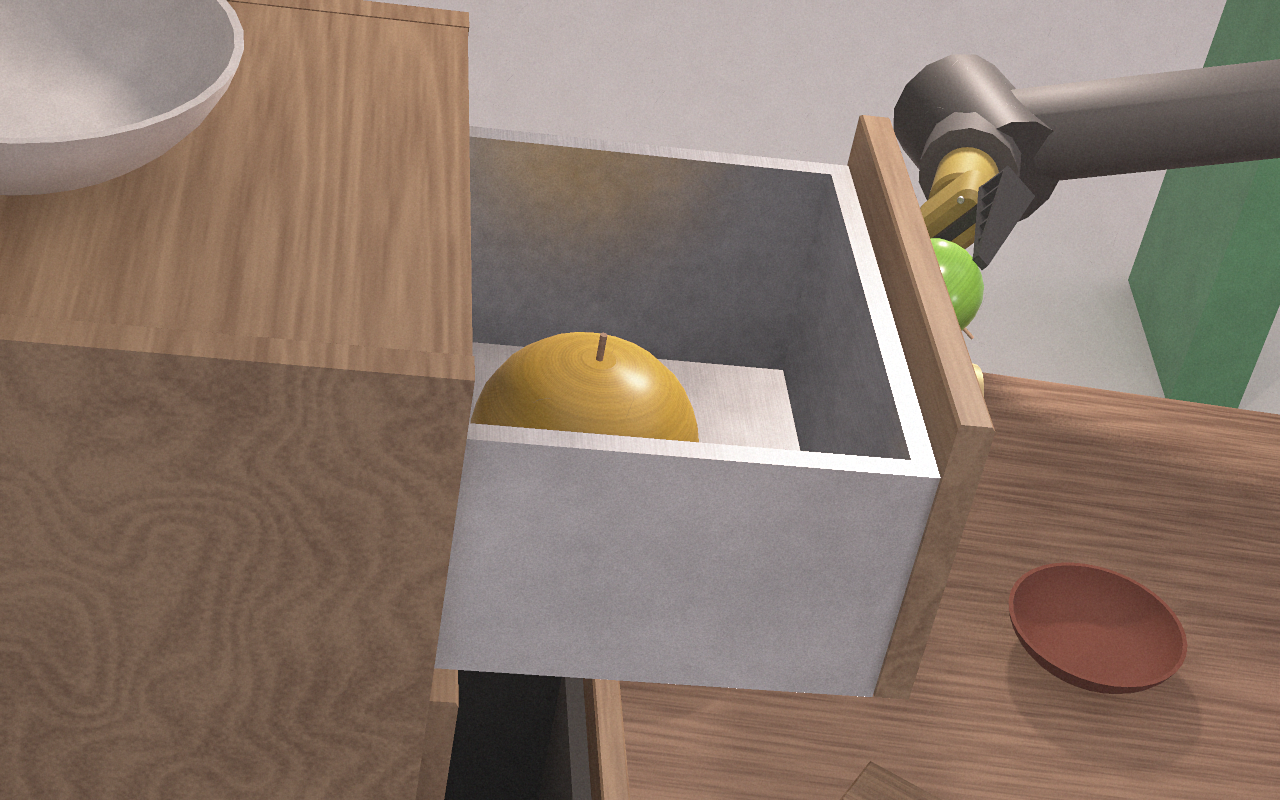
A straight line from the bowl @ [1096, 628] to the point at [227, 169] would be 2.9 feet long.
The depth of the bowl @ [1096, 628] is 4.6 feet.
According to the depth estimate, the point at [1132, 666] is 4.5 feet from the camera.
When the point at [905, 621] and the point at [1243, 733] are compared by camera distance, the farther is the point at [1243, 733].
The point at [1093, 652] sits 4.6 feet from the camera.
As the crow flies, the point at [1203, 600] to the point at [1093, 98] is 1.2 feet.
